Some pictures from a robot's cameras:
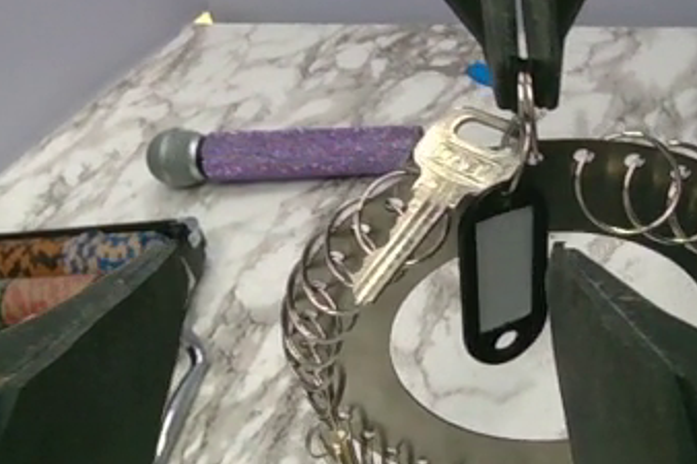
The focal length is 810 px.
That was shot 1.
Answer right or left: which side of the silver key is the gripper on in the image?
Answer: left
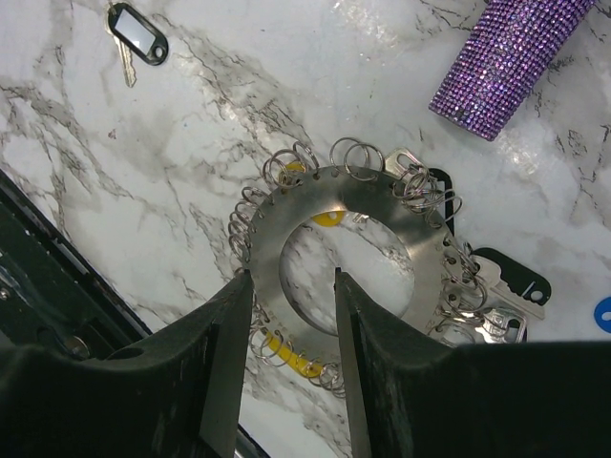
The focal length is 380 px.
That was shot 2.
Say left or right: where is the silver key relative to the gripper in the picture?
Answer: right
